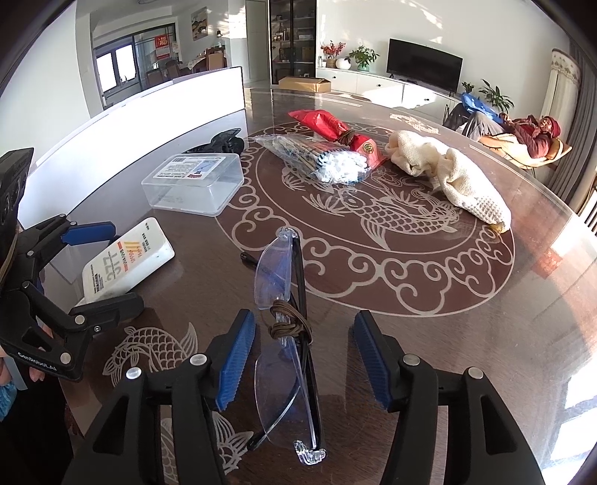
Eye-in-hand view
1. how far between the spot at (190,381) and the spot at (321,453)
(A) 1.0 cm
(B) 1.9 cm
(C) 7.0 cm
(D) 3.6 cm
(C)
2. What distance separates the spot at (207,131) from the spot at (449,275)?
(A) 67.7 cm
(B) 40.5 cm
(B)
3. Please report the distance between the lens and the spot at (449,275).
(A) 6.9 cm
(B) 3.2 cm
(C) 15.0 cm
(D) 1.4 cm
(C)
